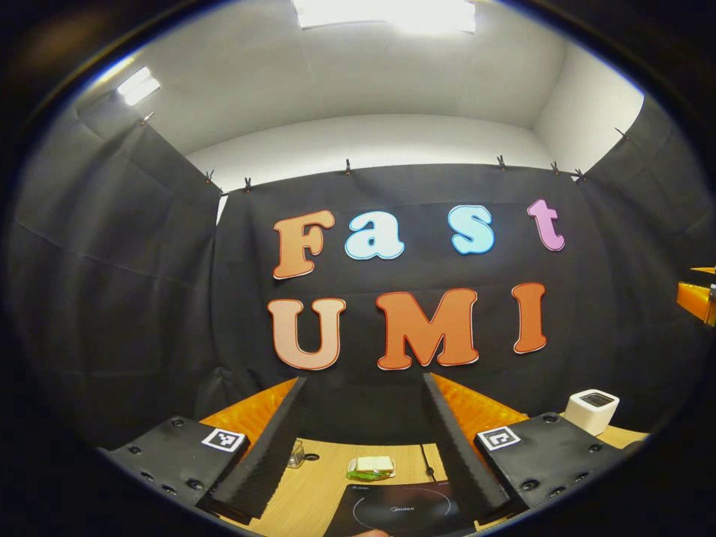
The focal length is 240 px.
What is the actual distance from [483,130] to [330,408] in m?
2.76

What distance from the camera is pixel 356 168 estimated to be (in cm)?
110.8

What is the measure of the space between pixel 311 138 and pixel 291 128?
1.304ft

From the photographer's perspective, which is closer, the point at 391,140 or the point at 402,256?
the point at 402,256

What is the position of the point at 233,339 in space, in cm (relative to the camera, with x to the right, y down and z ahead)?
(-51.2, 33.0, 84.1)

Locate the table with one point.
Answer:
(319,485)

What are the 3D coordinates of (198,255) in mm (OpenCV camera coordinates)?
(-706, -67, 888)

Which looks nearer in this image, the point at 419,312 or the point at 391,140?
the point at 419,312

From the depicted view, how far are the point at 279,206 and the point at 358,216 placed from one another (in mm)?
413

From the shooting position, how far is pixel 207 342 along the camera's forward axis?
0.79m

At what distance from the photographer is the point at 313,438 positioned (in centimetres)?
72.1

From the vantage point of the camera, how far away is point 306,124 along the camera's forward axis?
7.311 feet

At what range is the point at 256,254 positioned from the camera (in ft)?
3.27

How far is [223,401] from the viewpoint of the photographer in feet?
2.33

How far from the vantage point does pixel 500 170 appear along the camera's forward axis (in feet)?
2.98

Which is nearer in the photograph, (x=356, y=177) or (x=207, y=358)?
(x=207, y=358)

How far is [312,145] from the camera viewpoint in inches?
83.68

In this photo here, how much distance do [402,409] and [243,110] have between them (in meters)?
3.20
